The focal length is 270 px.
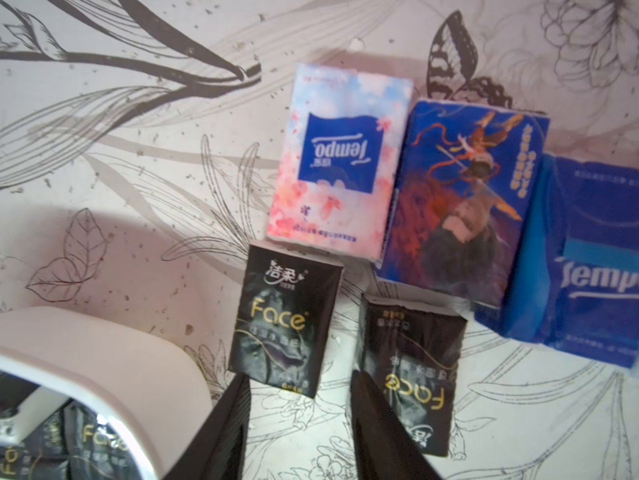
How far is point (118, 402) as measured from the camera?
0.307 feet

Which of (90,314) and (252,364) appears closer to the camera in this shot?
(252,364)

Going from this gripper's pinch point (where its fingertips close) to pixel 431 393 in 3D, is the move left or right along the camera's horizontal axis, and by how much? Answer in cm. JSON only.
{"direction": "right", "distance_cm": 5.5}

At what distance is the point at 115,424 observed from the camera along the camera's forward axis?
0.291 ft

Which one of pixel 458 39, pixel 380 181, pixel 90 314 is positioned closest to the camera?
pixel 380 181

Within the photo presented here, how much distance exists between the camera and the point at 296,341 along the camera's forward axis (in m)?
0.13

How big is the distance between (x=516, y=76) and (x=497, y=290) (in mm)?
99

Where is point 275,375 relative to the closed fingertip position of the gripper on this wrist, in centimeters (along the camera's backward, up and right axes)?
(-3.5, -1.2, -1.6)

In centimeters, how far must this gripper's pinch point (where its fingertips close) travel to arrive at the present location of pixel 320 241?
5.5

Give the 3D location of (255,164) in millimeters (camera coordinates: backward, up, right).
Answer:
(-148, 40, -37)

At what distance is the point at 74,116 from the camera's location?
0.15m

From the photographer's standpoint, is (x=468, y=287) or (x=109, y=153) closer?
(x=468, y=287)

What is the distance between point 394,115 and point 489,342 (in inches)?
4.55

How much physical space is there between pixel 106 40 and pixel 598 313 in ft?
0.90

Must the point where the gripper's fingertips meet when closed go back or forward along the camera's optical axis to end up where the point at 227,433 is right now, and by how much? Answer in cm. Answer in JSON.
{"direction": "back", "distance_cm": 2.7}

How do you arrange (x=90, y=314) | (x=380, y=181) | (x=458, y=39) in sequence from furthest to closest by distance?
1. (x=90, y=314)
2. (x=458, y=39)
3. (x=380, y=181)

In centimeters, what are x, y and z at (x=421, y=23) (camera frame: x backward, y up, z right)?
(-13.8, 10.2, 5.1)

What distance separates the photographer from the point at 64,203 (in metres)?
0.16

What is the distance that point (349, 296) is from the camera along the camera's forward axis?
149 millimetres

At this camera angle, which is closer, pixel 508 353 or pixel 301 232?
pixel 301 232

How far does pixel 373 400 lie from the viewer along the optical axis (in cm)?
8.0

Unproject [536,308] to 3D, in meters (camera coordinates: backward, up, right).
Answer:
(-0.117, -0.026, 0.088)

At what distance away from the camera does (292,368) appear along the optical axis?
5.11 inches

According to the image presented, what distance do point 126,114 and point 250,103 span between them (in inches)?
3.00

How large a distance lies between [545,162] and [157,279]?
198 mm

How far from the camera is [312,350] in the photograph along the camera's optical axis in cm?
12.8

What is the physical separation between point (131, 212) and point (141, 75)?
0.07m
